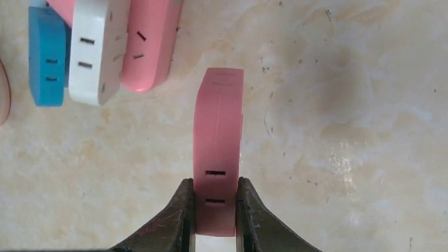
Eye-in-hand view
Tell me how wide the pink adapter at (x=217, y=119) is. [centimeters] Just about 1.6 centimeters.
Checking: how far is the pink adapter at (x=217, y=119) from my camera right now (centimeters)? I'd say 11.5 centimeters.
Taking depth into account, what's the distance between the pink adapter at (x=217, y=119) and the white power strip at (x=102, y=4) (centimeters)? Best guess: 10.0 centimeters.
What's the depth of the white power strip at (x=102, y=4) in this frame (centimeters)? Depth: 16.8 centimeters.
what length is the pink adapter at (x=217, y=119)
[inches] 2.7 inches, roughly.
